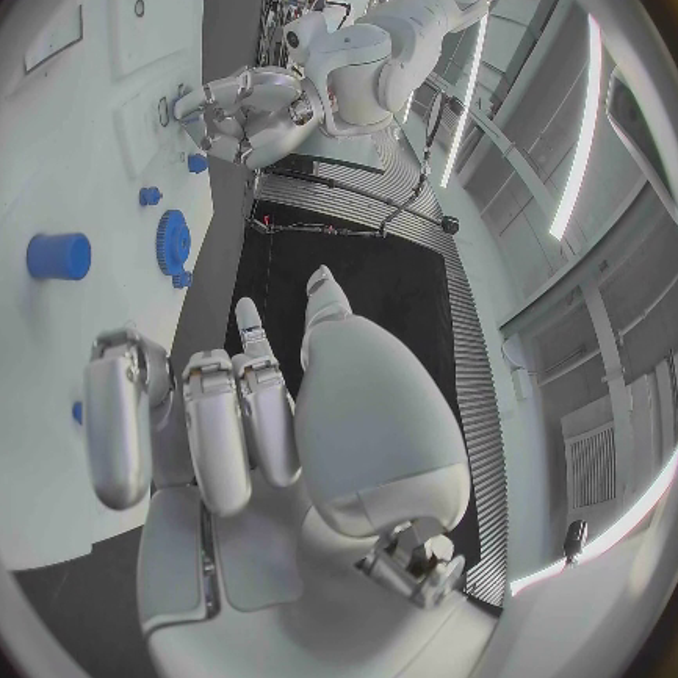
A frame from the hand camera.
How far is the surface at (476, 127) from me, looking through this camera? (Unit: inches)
92.6 inches
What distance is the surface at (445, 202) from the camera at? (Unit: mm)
2172 millimetres
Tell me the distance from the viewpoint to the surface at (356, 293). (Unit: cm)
104.7 centimetres
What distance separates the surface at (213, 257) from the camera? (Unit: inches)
14.7 inches
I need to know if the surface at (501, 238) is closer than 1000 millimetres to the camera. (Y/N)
N
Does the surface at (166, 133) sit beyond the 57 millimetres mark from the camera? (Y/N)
Y
